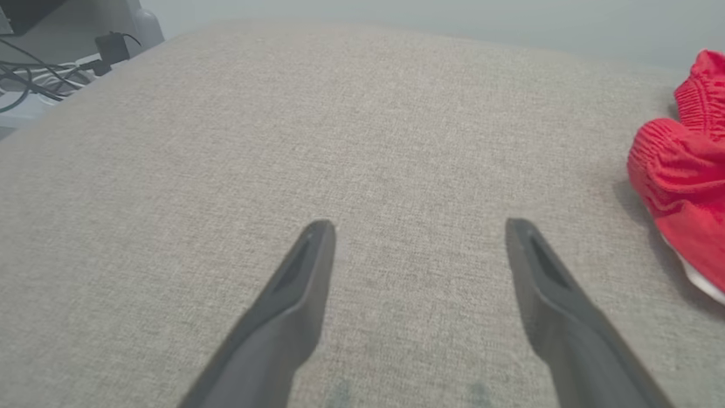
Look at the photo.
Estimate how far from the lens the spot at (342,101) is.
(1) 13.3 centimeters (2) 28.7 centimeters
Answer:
(2)
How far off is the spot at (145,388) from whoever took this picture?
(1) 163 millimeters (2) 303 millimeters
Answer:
(1)
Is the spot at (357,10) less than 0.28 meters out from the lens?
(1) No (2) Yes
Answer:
(1)
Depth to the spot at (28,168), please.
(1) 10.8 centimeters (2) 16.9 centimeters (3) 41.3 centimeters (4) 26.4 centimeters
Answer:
(4)
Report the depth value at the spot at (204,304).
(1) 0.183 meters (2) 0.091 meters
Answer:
(1)
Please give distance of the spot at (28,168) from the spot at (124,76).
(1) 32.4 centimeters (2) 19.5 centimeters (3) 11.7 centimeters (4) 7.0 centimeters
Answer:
(3)
